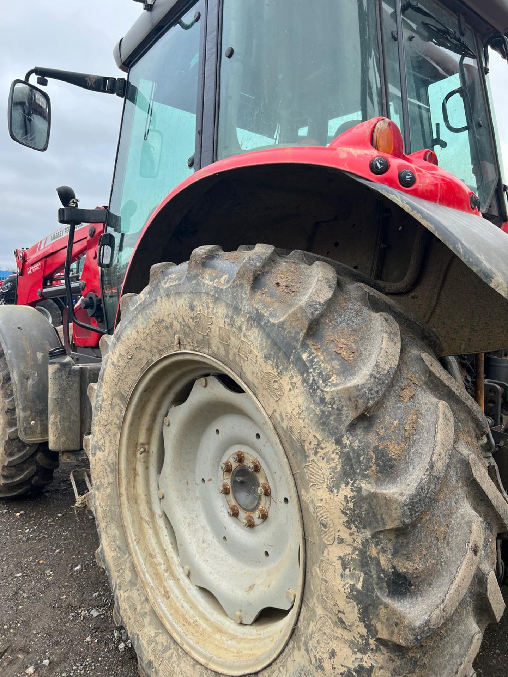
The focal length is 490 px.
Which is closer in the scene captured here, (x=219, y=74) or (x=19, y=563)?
(x=219, y=74)

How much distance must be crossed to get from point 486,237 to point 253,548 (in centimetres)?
109

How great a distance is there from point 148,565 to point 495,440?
1210 mm

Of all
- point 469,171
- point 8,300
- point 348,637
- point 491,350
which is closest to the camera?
point 348,637

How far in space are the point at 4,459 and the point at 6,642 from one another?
4.11 feet

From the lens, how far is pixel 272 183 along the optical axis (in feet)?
5.13

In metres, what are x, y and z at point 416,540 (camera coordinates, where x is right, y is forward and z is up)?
(0.31, 0.94, -0.39)

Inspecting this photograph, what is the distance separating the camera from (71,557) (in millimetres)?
2475

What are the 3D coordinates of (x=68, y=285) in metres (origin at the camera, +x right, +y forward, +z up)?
(-1.06, 2.78, 0.30)

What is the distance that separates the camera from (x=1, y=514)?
3010mm

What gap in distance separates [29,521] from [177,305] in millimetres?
2191

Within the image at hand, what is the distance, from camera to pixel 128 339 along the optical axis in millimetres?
1623

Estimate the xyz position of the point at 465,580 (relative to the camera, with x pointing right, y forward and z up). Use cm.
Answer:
(41, 96, -47)

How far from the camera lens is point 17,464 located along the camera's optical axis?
2928 mm

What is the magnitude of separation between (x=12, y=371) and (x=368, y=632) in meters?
2.49

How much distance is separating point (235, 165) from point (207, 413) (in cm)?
78

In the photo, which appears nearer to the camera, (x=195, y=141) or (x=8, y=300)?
(x=195, y=141)

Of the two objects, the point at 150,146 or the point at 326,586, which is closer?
the point at 326,586

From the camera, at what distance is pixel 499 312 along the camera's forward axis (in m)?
1.29

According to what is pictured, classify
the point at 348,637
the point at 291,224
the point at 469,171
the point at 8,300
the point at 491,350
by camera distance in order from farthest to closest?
the point at 8,300 > the point at 469,171 > the point at 291,224 > the point at 491,350 > the point at 348,637

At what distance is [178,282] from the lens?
4.76ft

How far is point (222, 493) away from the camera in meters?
1.58

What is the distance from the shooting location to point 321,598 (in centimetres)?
103
